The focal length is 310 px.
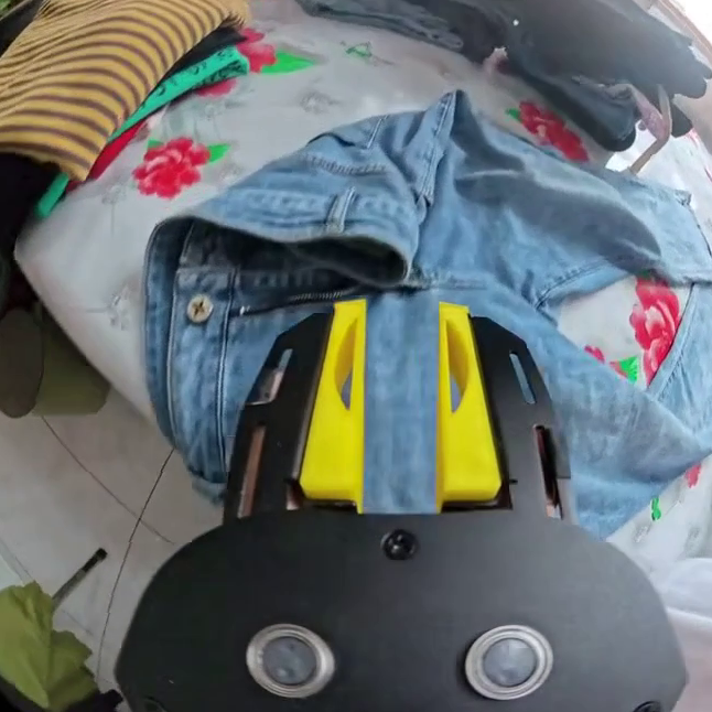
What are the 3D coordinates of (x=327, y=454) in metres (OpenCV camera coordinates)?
(-0.007, 0.024, 0.075)

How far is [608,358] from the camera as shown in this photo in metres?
0.306

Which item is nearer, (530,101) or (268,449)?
(268,449)

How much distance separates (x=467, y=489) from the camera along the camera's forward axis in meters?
0.064

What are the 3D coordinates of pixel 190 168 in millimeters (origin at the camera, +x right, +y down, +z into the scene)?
(-182, -184, 263)

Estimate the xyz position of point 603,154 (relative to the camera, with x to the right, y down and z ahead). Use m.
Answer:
(0.483, -0.386, 0.394)

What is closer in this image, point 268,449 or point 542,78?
point 268,449

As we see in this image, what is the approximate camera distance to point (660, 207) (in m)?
0.408

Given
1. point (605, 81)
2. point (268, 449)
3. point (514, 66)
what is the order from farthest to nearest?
point (514, 66) > point (605, 81) > point (268, 449)

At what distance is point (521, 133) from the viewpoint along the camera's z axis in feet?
1.163

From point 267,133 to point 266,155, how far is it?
3.6 cm

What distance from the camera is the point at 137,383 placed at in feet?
0.771

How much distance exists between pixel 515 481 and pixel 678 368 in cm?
53.3

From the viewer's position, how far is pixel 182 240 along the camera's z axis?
0.217 meters

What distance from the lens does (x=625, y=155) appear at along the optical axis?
40.8cm

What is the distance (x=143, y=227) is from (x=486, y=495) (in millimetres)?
328

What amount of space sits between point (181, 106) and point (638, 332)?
0.690 metres

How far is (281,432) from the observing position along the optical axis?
0.079m

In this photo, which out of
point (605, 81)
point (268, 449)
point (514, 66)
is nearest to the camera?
point (268, 449)

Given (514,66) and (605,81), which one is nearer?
(605,81)

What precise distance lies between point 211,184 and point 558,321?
40.3cm

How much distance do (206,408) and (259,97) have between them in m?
0.356

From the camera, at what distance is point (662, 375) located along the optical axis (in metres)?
0.313
